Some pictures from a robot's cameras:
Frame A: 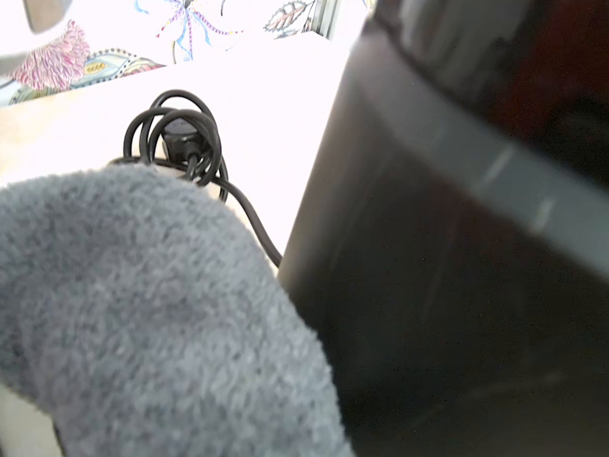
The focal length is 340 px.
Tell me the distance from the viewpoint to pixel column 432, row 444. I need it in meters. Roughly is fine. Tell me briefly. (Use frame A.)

Around 0.06 m.

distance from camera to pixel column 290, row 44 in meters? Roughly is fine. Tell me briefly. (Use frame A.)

Its depth is about 0.55 m.

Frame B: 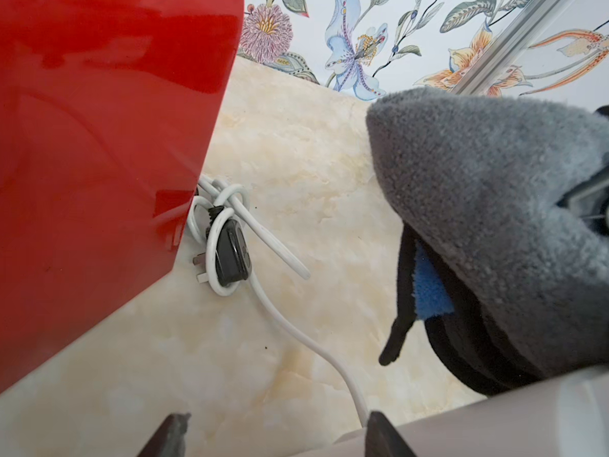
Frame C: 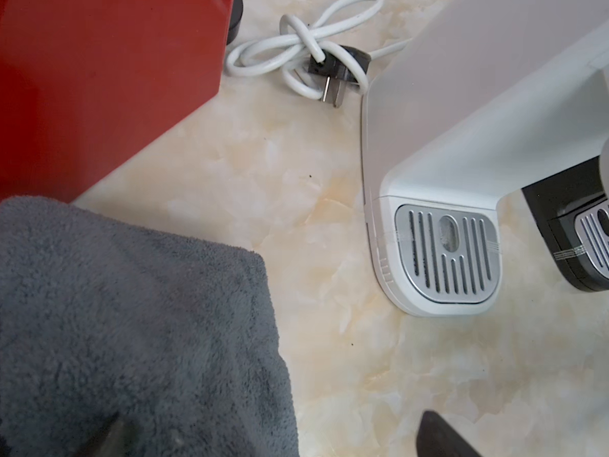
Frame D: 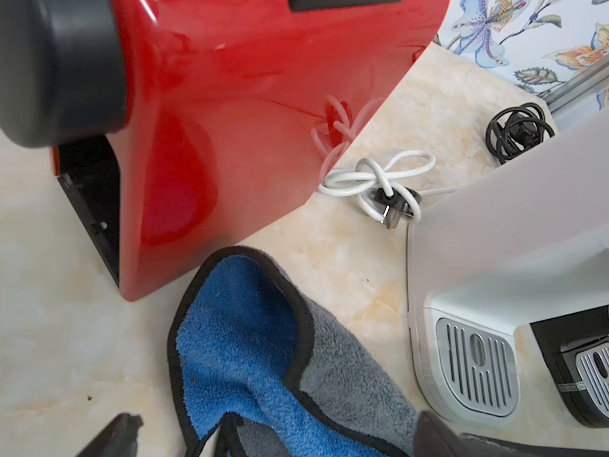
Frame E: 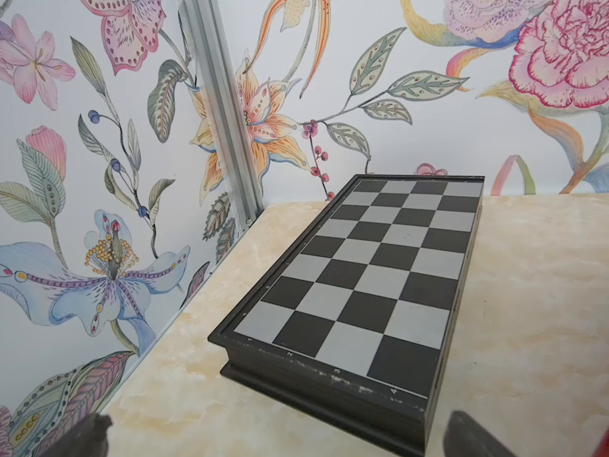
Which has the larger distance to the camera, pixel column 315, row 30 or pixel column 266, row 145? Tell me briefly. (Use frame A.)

Pixel column 315, row 30 is farther.

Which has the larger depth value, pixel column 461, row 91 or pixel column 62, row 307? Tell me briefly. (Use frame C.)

Pixel column 461, row 91 is more distant.

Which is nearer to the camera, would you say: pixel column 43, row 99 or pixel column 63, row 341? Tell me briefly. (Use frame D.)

Looks like pixel column 43, row 99.

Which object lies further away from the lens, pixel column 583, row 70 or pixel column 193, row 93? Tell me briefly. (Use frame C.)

Pixel column 193, row 93 is farther.

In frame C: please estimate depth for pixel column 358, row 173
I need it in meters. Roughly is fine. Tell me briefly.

I'd say 0.29 m.

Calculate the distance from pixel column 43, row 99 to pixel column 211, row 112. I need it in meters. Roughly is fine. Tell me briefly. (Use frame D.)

~0.05 m

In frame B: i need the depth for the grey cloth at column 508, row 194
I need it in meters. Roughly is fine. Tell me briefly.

Roughly 0.10 m from the viewpoint.

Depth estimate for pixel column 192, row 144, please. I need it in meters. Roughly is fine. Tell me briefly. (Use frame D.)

0.13 m, roughly.

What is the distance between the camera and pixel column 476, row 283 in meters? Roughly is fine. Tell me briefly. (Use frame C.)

The depth is 0.28 m.

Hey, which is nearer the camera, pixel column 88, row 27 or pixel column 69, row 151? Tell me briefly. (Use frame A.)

Pixel column 69, row 151.

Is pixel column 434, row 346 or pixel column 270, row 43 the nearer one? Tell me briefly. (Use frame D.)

Closer: pixel column 270, row 43

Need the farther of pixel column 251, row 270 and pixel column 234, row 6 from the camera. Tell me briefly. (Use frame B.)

It would be pixel column 251, row 270.

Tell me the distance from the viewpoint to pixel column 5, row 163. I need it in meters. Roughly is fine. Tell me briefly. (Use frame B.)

Maybe 0.10 m.

